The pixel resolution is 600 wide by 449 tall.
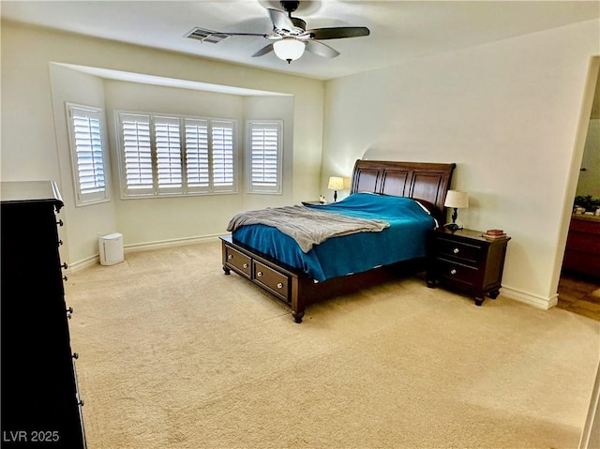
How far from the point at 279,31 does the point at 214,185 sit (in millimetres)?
3321

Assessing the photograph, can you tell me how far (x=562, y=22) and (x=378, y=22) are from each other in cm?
164

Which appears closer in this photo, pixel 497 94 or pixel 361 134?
pixel 497 94

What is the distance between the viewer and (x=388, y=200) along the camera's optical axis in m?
4.41

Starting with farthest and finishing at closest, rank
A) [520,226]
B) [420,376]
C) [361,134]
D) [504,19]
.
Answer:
[361,134] > [520,226] > [504,19] > [420,376]

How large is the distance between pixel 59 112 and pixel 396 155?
426 cm

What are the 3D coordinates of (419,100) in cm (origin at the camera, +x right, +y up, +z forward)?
(157, 163, 443)

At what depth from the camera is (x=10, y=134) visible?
3.51m

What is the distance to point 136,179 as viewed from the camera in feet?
16.5

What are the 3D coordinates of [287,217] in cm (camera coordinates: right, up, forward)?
(-14, 9, 385)

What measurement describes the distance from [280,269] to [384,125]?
2.91m

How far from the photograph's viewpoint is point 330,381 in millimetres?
2266

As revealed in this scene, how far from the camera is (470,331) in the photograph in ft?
9.66

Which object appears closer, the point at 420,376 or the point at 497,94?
the point at 420,376

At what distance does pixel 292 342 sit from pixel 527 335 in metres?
2.03

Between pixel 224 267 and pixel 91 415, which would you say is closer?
pixel 91 415

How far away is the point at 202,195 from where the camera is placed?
5723 mm

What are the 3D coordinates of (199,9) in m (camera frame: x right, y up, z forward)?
(-0.90, 1.92, 3.01)

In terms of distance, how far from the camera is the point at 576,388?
225 centimetres

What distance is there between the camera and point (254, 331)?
291 centimetres

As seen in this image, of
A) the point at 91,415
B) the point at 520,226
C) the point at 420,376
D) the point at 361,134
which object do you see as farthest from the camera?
the point at 361,134

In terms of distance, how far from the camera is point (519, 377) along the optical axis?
2.35 meters

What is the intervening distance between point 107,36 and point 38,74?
834mm
